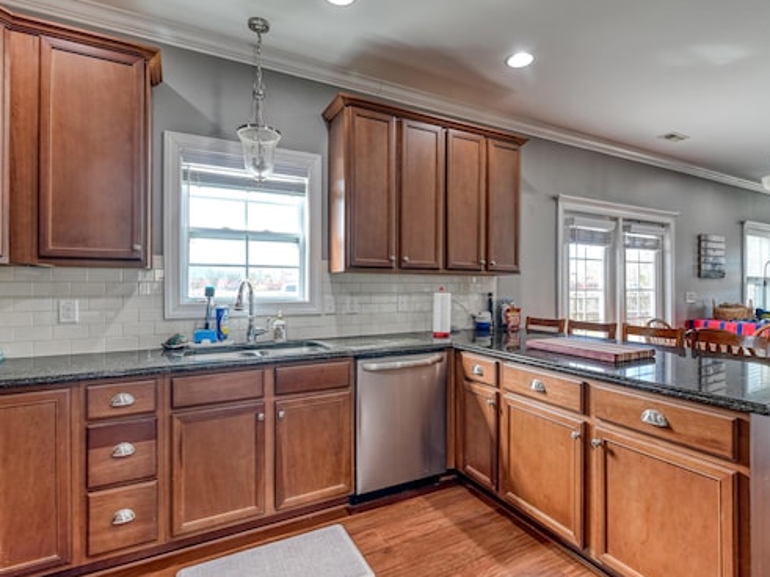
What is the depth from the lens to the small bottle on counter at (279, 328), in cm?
281.8
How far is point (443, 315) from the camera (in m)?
3.082
